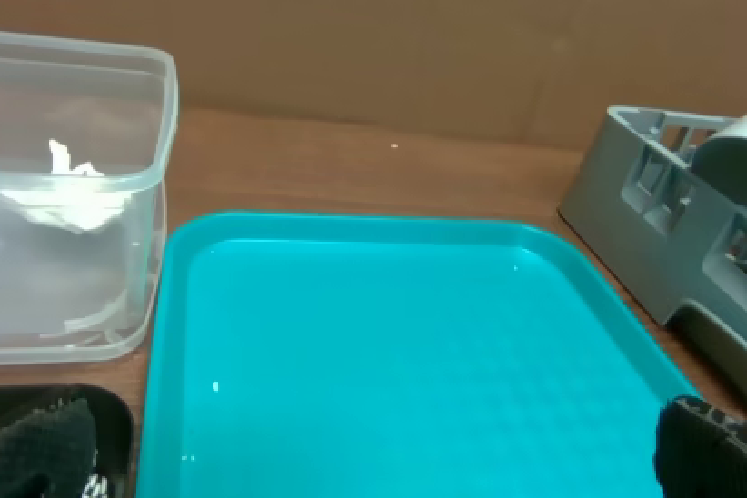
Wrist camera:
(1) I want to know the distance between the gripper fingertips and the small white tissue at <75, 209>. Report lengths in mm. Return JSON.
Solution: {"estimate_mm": 203}
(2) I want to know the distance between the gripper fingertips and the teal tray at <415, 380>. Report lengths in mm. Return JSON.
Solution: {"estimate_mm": 244}
